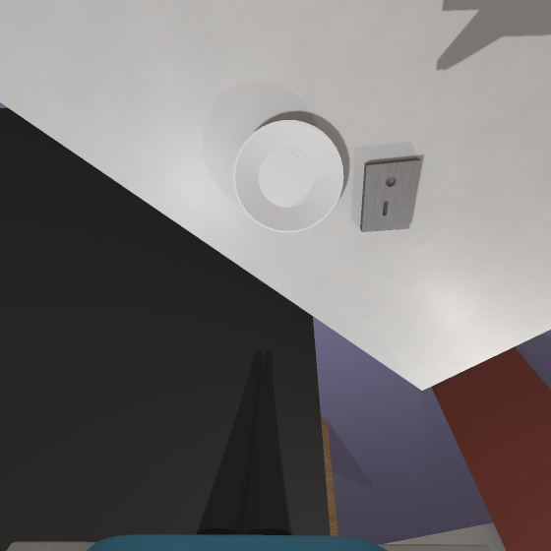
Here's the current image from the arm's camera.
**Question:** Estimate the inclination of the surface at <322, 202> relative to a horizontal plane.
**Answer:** 33°

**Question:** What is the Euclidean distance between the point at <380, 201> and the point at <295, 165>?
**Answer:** 13 centimetres

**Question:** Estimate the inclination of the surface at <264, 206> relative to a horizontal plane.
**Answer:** 30°

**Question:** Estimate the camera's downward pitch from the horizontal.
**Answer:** 55°

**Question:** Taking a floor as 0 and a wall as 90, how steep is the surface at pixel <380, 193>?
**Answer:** 0°

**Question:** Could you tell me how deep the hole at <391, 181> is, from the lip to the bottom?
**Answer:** 1 centimetre

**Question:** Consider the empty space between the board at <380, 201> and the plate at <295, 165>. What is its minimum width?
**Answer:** 3 centimetres

